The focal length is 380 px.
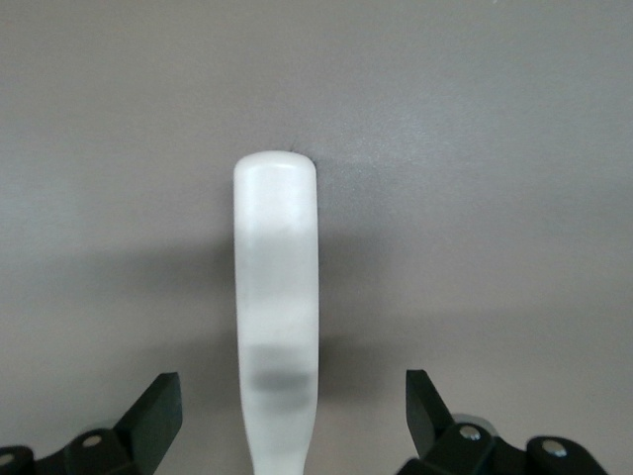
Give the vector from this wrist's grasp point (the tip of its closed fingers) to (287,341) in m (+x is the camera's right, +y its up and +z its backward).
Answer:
(-0.004, 0.013, -0.010)

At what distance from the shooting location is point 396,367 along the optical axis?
0.747ft

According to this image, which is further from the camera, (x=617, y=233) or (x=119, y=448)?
(x=617, y=233)

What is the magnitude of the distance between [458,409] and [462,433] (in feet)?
0.467

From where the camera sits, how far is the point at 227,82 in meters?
0.214

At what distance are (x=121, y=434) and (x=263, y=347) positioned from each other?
0.070m

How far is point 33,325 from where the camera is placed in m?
0.227

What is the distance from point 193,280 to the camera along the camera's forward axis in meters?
0.224

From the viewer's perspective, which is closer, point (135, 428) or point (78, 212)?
point (135, 428)

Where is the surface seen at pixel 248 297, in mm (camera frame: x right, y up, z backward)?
(-32, -26, -173)

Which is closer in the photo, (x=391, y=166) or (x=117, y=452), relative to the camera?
(x=117, y=452)

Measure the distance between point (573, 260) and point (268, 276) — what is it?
177 mm

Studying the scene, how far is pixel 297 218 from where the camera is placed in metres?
0.171

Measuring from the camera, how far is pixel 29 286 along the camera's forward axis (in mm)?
225

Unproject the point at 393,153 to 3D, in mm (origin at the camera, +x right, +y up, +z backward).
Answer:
(42, 48, -217)

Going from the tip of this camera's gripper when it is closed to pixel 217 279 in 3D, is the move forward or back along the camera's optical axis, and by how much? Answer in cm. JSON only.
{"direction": "forward", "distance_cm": 6.0}

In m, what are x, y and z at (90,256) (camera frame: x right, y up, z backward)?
(-0.135, -0.010, -0.224)

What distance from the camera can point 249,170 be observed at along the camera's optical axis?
16.8cm

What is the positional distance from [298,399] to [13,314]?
0.598 feet

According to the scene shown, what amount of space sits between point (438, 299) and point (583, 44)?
16.2 centimetres

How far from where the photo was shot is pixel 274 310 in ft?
0.565

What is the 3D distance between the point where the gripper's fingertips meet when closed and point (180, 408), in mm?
46

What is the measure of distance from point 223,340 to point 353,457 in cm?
10.6

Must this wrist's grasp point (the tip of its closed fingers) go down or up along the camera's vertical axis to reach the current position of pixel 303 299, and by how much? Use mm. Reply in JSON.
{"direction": "up", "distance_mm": 32}

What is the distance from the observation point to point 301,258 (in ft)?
0.569
